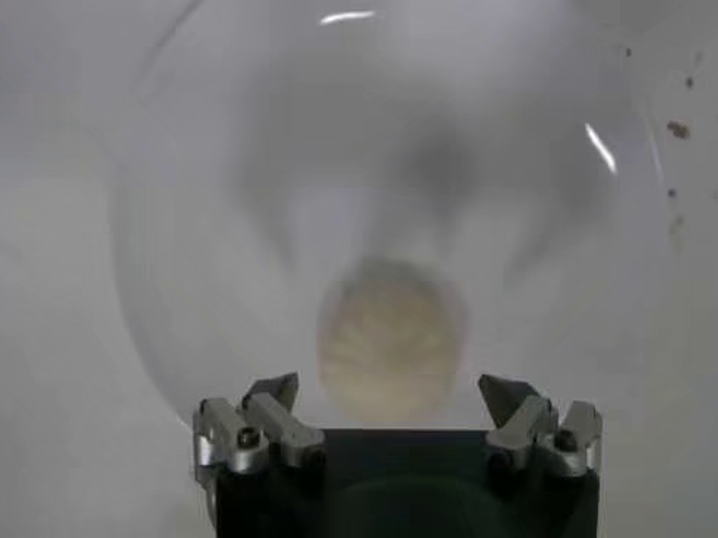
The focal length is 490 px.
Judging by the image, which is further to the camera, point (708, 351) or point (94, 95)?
point (708, 351)

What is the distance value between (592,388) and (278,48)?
0.944 ft

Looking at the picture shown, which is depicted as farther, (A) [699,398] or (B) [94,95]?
(A) [699,398]

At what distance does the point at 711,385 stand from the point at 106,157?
422 mm

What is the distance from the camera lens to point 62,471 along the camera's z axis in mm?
299

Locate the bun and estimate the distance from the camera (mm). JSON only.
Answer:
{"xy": [389, 335], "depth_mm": 306}

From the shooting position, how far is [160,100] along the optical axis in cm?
26.3

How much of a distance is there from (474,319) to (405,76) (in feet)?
0.505

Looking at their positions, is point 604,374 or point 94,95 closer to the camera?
point 94,95

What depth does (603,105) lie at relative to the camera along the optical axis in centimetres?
29.1

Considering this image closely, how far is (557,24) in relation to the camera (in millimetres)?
281

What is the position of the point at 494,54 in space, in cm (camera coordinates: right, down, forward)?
(8.1, -12.8, 28.9)

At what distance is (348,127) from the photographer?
0.287 meters

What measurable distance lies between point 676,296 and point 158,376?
334 mm

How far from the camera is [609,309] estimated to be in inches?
12.29

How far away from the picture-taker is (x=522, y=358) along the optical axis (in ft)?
1.032

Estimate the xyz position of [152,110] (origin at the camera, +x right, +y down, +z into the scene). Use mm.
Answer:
(-111, -85, 263)

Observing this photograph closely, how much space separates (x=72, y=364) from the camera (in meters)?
0.294
